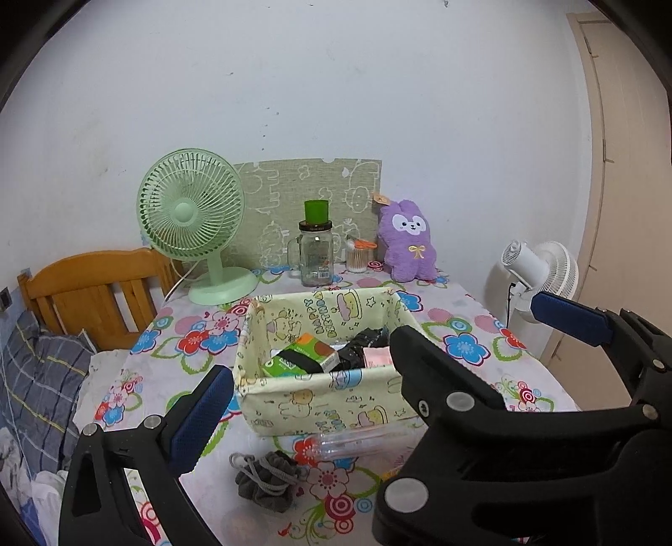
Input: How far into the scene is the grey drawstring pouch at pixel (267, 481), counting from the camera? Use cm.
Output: 17.8 cm.
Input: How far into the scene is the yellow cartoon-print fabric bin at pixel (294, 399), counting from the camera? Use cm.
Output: 21.8 cm.
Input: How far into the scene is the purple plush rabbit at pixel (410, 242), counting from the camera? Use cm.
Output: 59.2 cm.
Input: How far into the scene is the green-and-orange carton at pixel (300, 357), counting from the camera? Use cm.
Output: 27.9 cm.
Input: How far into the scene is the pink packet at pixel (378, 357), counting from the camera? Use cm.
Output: 32.3 cm.
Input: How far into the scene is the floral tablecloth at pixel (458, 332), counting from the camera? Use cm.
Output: 42.3 cm.
